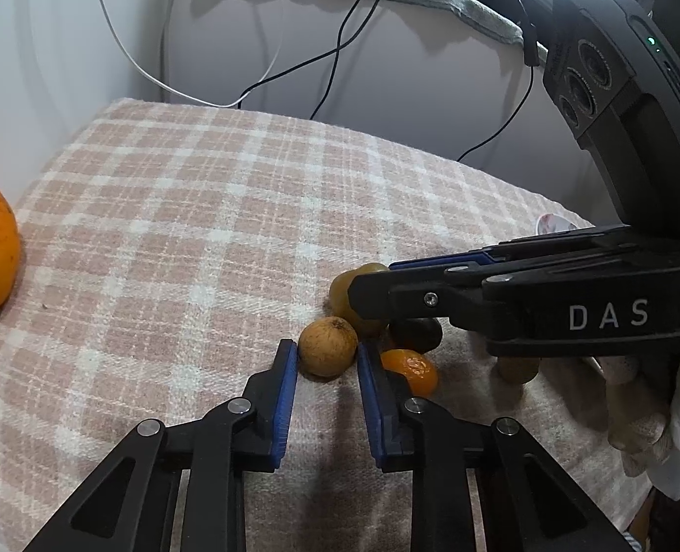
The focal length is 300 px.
Query: Pick the farther one: pixel (524, 166) or pixel (140, 133). Return JSON.
Result: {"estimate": "pixel (524, 166)"}
Query: Pixel (452, 100) nearer to the lens than pixel (258, 462)? Return JSON.
Result: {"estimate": false}
Query: Roughly how much farther back than pixel (233, 195) is pixel (247, 37) in mm? Roughly is fine. Return JSON.
Result: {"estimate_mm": 115}
Query: Looking at this photo, what's the depth of pixel (280, 198) in mm? Roughly is fine. Return JSON.
Result: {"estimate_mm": 180}
Query: Give an estimate of the distance between pixel (258, 462) and pixel (140, 133). Use mm. Roughly is fine. Return JSON.
Result: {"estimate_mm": 240}
